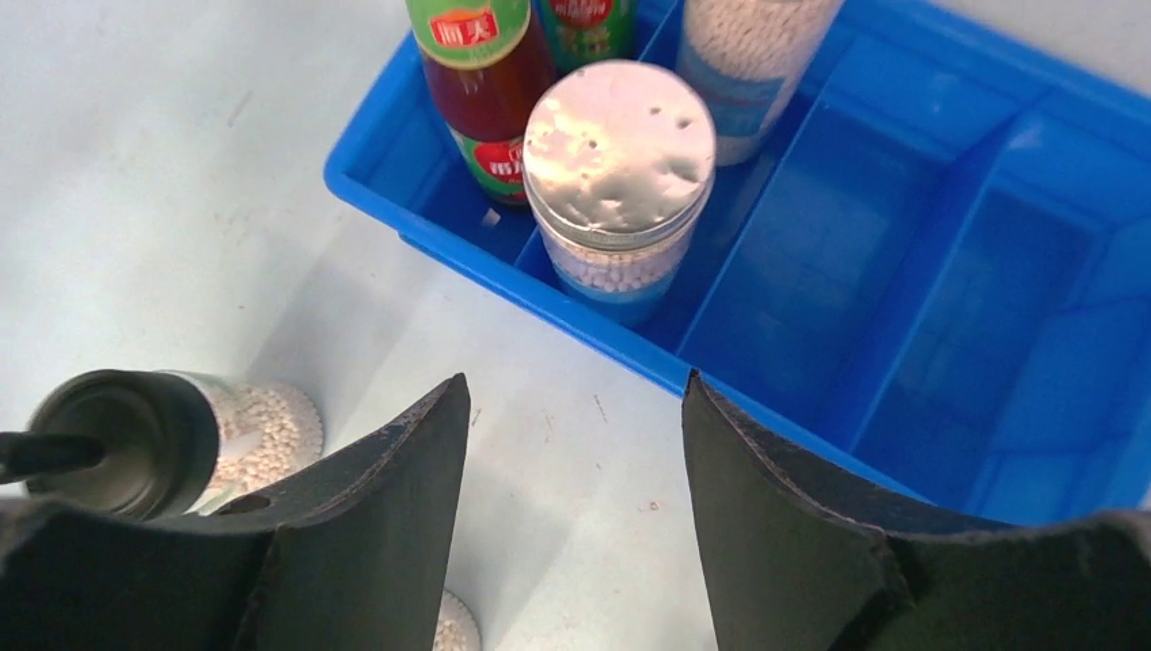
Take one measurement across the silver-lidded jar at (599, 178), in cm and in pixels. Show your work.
Physical size ≈ 5.5 cm
Edge pixels: (524, 147), (696, 218)
Apparent size = √((696 - 524)² + (218 - 147)²) = 186 px
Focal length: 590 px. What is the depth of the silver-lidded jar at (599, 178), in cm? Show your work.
Distance = focal length · physical size / apparent size = 590 · 5.5 / 186 = 17.4 cm
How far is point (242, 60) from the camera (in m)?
0.359
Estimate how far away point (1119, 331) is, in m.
0.254
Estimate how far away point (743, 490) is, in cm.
9.5
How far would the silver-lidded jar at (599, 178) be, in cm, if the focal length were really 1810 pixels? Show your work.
Distance = focal length · physical size / apparent size = 1810 · 5.5 / 186 = 53.5 cm
